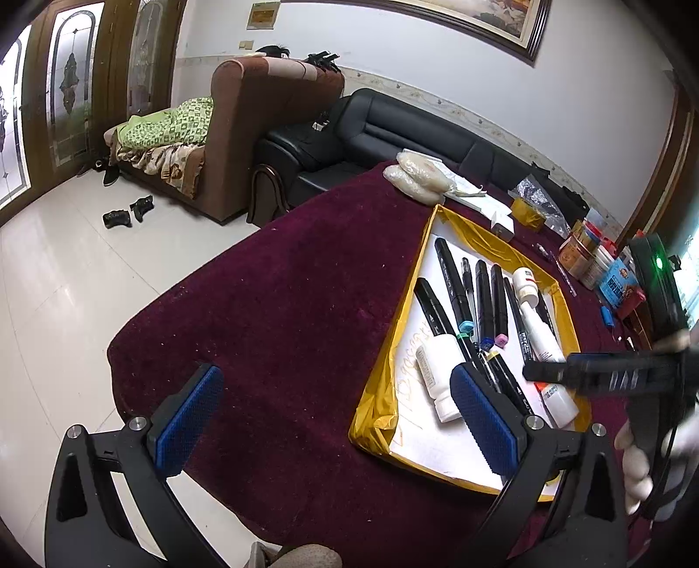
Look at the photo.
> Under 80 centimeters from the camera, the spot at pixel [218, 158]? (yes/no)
No.
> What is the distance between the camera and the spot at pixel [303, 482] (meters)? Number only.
0.119
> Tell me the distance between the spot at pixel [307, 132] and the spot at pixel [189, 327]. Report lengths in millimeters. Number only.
1401
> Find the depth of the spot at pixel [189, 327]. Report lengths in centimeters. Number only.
16.4
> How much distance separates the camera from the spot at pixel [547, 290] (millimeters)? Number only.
316
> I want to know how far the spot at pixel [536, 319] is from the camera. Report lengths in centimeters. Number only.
25.6
